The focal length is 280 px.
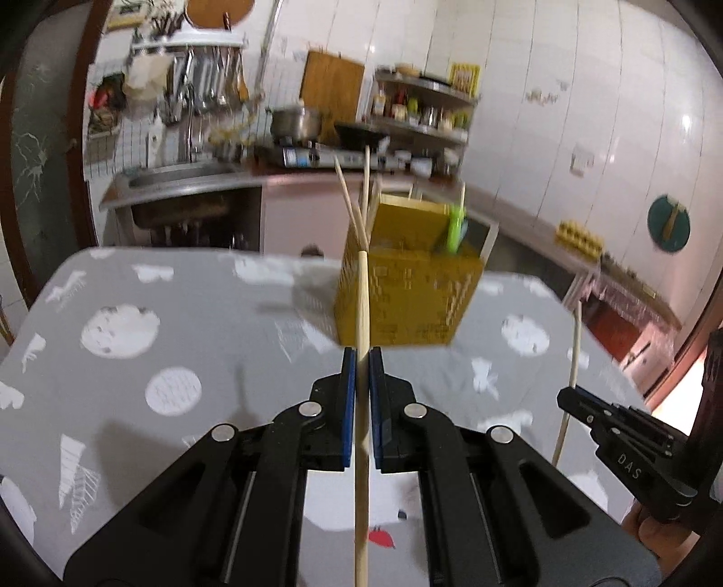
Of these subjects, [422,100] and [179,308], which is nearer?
[179,308]

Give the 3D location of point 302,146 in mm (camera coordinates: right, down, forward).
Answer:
(-269, -653, 1153)

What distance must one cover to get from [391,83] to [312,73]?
0.602 m

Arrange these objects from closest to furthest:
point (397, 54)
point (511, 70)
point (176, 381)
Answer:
1. point (176, 381)
2. point (511, 70)
3. point (397, 54)

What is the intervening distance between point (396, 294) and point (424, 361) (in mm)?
100

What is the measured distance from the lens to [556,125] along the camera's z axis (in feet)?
3.958

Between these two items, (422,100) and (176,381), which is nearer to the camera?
(176,381)

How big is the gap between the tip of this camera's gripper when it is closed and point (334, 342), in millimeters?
202

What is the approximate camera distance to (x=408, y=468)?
0.222ft

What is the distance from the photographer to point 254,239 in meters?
1.118

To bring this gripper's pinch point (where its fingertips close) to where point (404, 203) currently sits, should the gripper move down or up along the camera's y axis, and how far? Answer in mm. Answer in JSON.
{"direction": "up", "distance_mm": 135}

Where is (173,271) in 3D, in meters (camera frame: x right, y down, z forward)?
(-0.292, -0.025, 0.362)

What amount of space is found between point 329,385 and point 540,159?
76.00 inches

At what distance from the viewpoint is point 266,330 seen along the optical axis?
1.043 feet

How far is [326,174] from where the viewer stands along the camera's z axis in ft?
3.600

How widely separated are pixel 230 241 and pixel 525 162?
1.842m

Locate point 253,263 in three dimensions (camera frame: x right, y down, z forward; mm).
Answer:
(-171, -38, 418)

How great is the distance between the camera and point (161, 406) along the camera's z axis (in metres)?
0.197

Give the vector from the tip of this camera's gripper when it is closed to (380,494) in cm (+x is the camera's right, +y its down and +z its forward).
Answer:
(1.6, 13.6, 5.4)

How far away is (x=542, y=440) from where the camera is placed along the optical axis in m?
0.242

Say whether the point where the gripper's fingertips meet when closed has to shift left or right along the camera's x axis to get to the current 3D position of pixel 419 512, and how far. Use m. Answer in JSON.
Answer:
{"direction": "right", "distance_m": 0.048}

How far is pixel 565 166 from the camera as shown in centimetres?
126.8

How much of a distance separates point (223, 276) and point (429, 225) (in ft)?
0.986

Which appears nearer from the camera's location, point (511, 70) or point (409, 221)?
point (409, 221)

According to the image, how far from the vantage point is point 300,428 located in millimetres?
71

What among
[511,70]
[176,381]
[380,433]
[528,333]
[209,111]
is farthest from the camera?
[511,70]

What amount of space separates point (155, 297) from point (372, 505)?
1.176 feet
